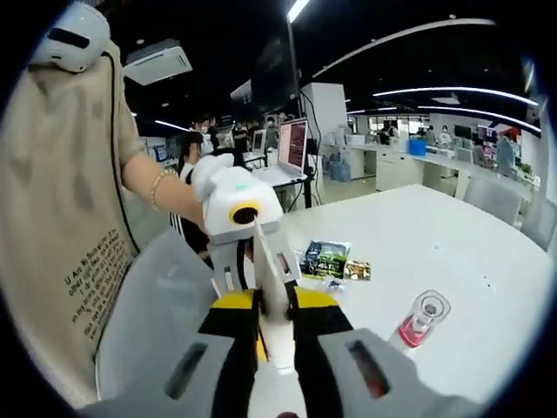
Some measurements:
<question>From this vantage point, how far off is the monitor at pixel x=291, y=144?
(A) 40.6 cm
(B) 162.7 cm
(C) 81.3 cm</question>
<answer>C</answer>
<question>From this vantage point, how far off is the point at x=295, y=158?
(A) 157.9 cm
(B) 77.0 cm
(C) 37.6 cm
(D) 323.6 cm</question>
<answer>B</answer>
<question>From this vantage point, how far off is the point at x=209, y=205?
(A) 28.9 cm
(B) 15.2 cm</question>
<answer>B</answer>
<question>From this vantage point, how far off is the point at x=143, y=314?
(A) 30.3 cm
(B) 20.1 cm
(C) 8.8 cm
(D) 13.3 cm</question>
<answer>B</answer>
<question>From this vantage point, how far off is the point at x=340, y=98?
(A) 623.9 cm
(B) 944.5 cm
(C) 412.1 cm
(D) 272.2 cm</question>
<answer>C</answer>
<question>From this vantage point, how far off is the point at x=251, y=280?
(A) 40.7 cm
(B) 64.6 cm
(C) 25.6 cm
(D) 16.1 cm</question>
<answer>A</answer>
